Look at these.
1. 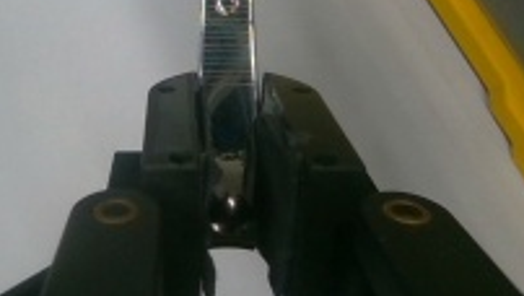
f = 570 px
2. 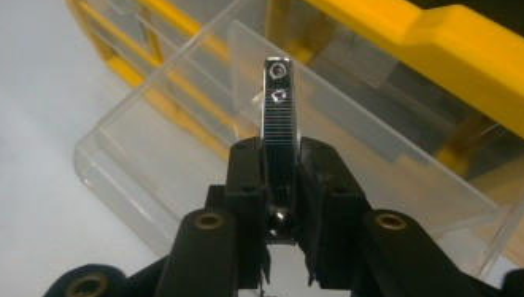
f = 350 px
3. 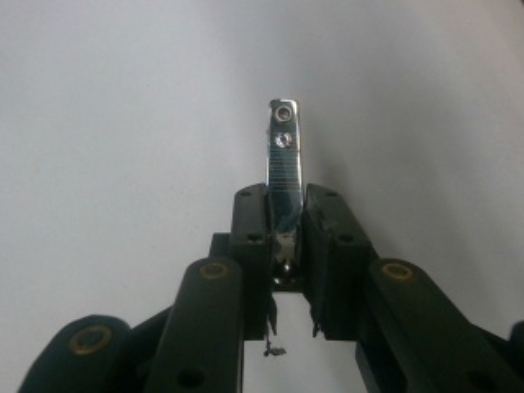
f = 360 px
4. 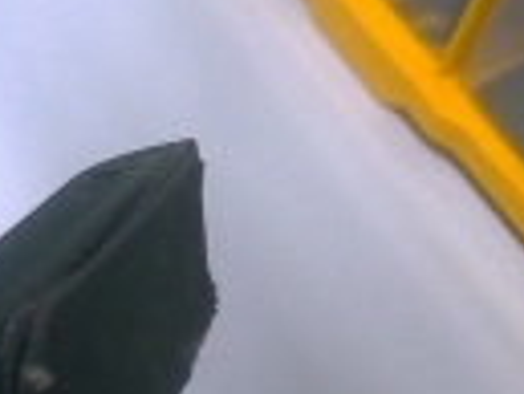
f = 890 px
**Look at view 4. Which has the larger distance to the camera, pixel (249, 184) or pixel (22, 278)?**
pixel (249, 184)

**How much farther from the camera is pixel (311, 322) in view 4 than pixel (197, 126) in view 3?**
4.6 in

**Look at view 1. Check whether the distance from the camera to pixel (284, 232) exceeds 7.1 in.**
nope

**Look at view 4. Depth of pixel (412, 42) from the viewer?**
12.4 in

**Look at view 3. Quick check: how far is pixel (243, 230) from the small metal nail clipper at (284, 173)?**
0.8 in

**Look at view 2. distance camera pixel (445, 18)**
4.2 in

